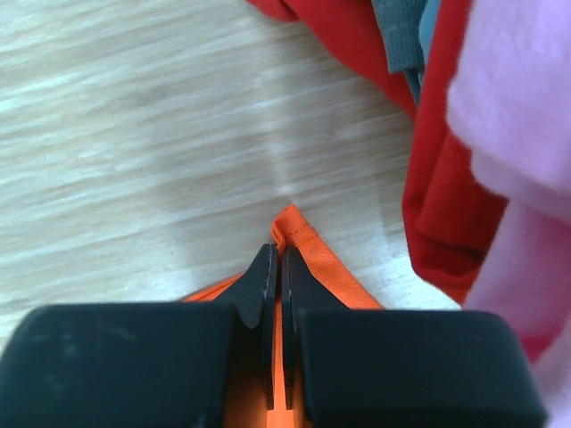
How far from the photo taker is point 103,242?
6.05 inches

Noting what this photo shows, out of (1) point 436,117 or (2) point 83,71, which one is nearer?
(1) point 436,117

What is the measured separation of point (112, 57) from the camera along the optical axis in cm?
14.0

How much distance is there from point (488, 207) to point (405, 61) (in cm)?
5.4

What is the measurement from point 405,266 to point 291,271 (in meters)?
0.066

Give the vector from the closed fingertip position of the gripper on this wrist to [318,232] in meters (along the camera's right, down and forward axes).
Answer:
(0.016, -0.010, 0.002)

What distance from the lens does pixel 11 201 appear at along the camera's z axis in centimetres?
15.1

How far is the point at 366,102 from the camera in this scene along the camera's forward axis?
0.141 meters

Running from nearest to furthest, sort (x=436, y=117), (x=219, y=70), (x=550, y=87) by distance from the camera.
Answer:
1. (x=550, y=87)
2. (x=436, y=117)
3. (x=219, y=70)

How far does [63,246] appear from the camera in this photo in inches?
6.08

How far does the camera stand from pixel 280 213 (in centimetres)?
15.0

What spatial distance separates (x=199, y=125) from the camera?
0.473 ft

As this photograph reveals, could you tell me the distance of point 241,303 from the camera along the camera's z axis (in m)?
0.084

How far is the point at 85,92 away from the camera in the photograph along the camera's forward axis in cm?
14.3

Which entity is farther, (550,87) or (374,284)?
(374,284)

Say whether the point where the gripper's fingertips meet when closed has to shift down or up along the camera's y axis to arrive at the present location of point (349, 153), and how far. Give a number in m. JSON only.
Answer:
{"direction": "up", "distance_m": 0.043}

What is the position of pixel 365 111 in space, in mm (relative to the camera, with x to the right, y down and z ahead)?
(32, -41, 142)

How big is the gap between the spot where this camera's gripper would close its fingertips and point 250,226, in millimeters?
18

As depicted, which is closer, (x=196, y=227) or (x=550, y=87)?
(x=550, y=87)

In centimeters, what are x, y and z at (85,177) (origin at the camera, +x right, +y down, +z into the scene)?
(-8.7, -1.5, 14.9)

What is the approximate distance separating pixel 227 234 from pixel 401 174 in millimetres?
78

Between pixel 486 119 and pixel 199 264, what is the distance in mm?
127

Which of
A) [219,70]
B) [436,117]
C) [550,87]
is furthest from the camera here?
[219,70]

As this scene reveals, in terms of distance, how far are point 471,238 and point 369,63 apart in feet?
0.241

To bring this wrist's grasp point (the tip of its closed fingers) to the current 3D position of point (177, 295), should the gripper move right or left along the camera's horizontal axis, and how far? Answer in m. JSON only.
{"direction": "left", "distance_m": 0.047}

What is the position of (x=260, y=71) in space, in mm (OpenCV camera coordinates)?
(-11, -57, 140)

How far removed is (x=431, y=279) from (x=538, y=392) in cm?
5.7
